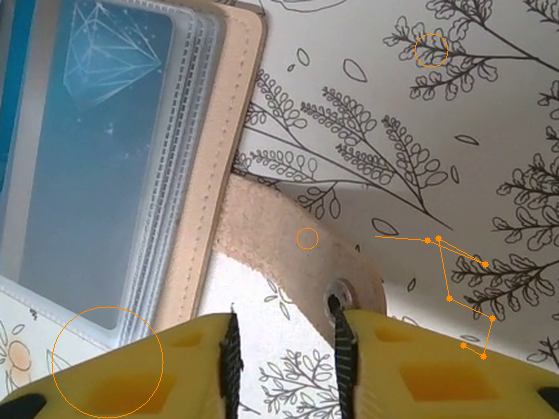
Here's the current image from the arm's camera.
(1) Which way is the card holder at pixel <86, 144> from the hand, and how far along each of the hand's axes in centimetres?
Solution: 5.4cm left / 1.3cm up / 5.6cm forward
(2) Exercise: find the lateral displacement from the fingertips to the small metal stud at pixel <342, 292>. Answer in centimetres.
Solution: 1.3cm right
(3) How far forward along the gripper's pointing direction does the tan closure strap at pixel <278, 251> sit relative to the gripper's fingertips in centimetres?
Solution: 3.4cm
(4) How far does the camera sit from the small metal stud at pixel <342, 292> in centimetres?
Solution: 11.5cm
